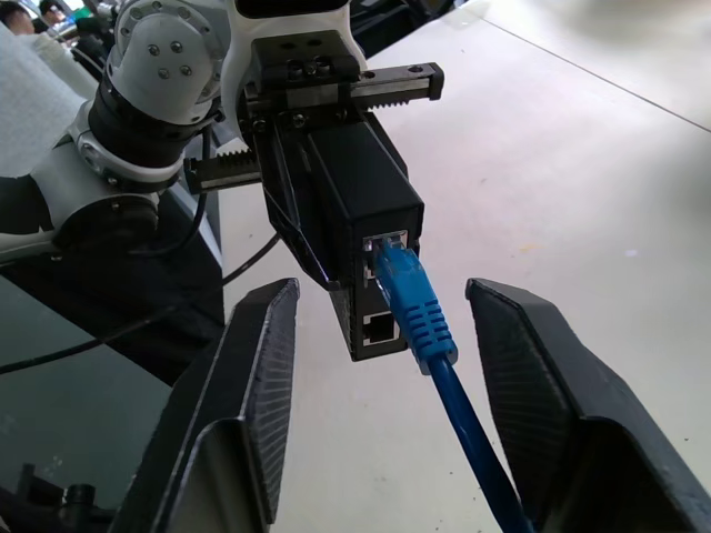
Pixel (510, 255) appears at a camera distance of 308 millimeters.
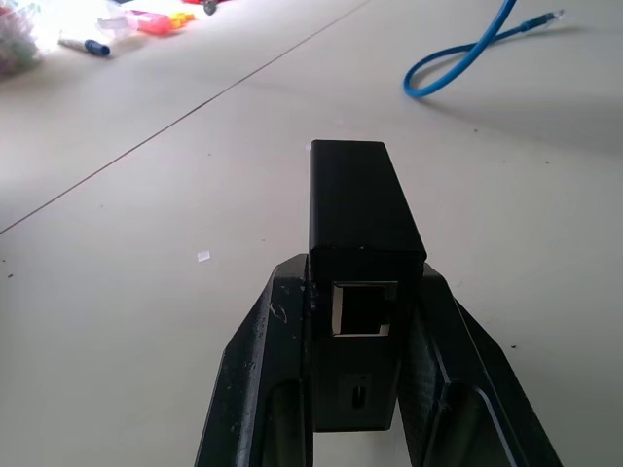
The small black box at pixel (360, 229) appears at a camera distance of 73 millimeters.
